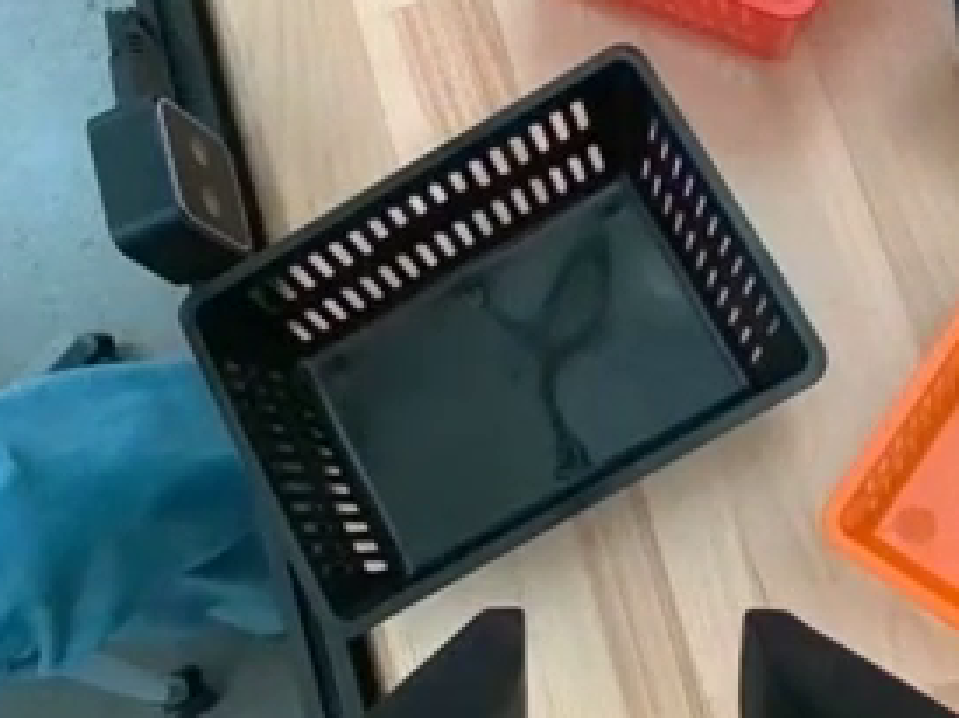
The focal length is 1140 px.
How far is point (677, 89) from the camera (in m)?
0.39
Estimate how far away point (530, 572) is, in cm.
37.0
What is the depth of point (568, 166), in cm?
36.2
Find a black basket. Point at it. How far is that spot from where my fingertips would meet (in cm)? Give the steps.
Where the fingertips would meet: at (651, 659), depth ≈ 10.9 cm
Black basket: at (530, 320), depth ≈ 37.7 cm
Forward = object depth - fingertip depth = 37.7 - 10.9 = 26.8 cm
Right of the fingertips ≈ -1.4 cm
Down from the fingertips ≈ -6.6 cm
Straight-line distance = √(forward² + right² + down²) = √(26.8² + (-1.4)² + (-6.6)²) = 27.6 cm
